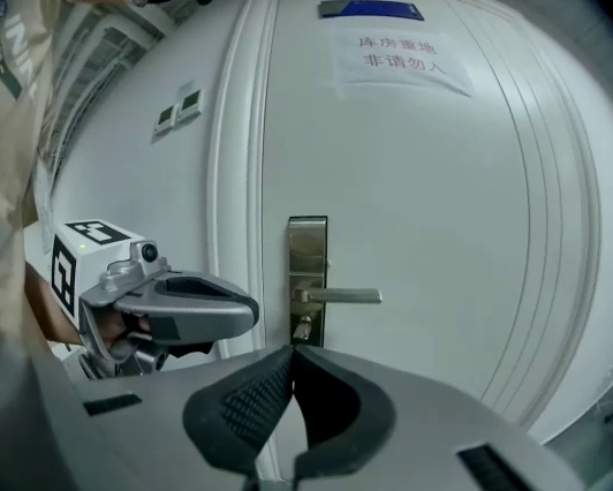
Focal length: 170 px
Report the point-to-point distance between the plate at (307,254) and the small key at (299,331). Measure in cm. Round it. 16 cm
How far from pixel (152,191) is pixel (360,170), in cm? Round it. 56 cm
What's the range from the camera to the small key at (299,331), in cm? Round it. 32 cm
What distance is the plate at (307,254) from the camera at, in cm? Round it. 32 cm
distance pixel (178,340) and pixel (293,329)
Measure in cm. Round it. 27 cm
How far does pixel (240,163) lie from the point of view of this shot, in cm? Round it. 33 cm
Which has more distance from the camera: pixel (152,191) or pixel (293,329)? Pixel (152,191)
